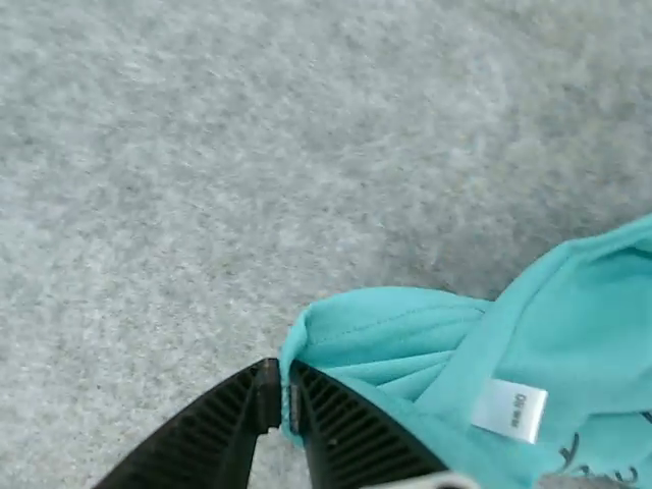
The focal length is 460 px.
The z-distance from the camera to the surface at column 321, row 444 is 9 cm.
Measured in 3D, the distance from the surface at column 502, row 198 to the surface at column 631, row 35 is 8 cm.
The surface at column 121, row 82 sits 20 cm from the camera.
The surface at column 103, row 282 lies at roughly 22 cm from the camera.
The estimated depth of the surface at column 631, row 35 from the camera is 18 cm.
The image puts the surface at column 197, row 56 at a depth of 20 cm.
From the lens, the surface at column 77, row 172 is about 21 cm away.
